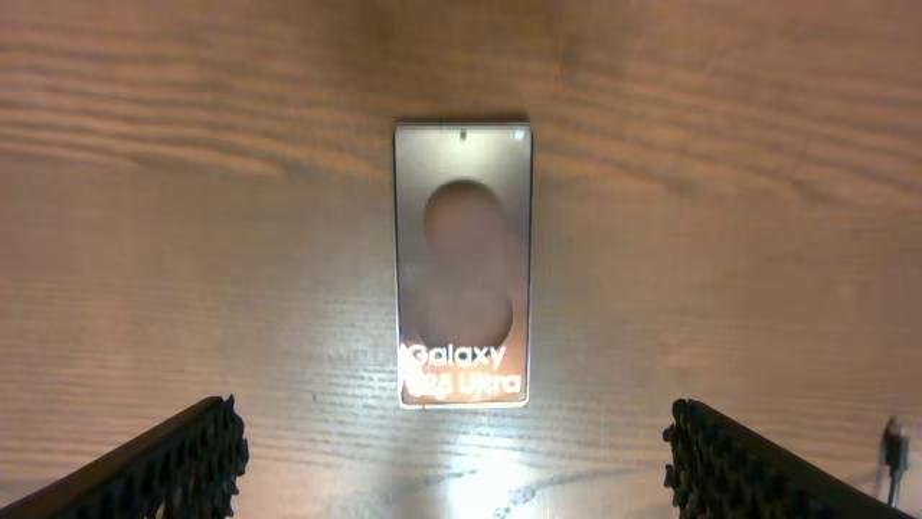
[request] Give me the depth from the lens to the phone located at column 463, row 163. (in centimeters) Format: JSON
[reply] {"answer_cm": 26.4}
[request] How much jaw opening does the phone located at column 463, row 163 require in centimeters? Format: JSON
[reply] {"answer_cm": 7.8}
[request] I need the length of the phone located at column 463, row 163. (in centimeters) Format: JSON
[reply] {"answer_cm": 16.5}
